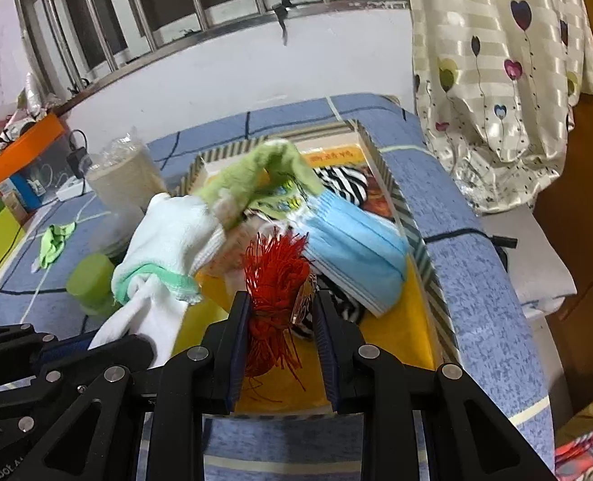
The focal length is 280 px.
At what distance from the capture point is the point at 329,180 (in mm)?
243

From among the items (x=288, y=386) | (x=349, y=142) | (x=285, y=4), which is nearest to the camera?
(x=288, y=386)

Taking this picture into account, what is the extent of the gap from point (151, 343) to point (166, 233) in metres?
0.052

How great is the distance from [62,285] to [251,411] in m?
0.318

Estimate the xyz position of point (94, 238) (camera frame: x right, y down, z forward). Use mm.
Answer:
(-207, 0, 232)

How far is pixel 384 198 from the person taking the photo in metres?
0.260

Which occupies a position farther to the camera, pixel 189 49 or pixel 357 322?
pixel 189 49

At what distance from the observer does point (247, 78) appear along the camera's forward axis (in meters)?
0.560

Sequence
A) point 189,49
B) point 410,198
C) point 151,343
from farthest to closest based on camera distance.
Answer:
point 189,49 > point 410,198 > point 151,343

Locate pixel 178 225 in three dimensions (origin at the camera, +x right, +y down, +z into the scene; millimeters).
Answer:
(-55, -7, 122)

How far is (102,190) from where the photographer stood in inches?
9.69

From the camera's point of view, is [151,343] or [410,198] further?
[410,198]

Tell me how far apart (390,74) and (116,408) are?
71.1 cm

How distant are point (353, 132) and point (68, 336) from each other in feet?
1.405

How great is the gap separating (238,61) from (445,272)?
60.2 cm

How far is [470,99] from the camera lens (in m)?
0.441

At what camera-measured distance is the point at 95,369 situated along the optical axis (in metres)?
0.083

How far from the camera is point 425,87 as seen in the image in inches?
21.15

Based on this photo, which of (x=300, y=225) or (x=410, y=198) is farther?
(x=410, y=198)

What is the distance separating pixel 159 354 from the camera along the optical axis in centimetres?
10.7

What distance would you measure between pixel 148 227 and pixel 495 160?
0.705 metres

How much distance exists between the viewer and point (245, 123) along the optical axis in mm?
495

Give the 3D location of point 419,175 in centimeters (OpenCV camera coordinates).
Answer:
(13.6, -7.1, 28.0)
